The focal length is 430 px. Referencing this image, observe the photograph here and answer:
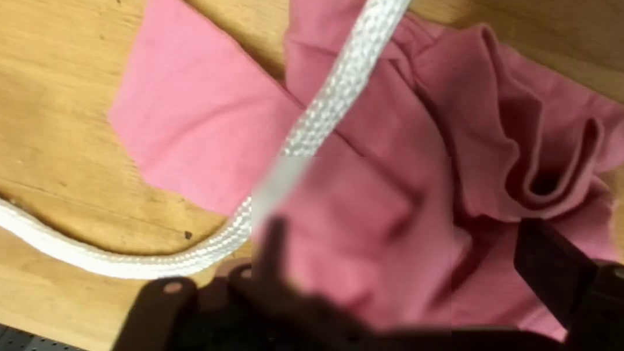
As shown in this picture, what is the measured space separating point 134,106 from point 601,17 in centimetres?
19.9

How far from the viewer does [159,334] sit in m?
0.092

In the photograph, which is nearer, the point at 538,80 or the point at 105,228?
the point at 538,80

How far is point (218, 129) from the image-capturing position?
0.634 ft

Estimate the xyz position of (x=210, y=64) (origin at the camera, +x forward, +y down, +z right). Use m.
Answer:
(0.183, -0.047, -0.043)

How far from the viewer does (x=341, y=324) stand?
0.088 m

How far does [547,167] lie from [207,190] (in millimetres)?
152

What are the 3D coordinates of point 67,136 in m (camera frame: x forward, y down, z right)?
(0.231, -0.021, -0.130)

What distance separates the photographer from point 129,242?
0.868ft

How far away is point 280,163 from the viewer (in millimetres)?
190

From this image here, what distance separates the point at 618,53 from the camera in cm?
15.8

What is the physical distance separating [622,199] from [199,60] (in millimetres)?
198

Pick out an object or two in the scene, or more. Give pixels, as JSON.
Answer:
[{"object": "thick white rope", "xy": [333, 95]}]

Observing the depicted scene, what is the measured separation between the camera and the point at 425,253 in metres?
0.185

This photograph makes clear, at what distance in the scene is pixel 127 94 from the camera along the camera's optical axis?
20.5 centimetres

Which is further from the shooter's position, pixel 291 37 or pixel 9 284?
pixel 9 284

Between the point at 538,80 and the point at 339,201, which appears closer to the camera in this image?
the point at 538,80

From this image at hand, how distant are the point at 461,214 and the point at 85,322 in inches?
11.10
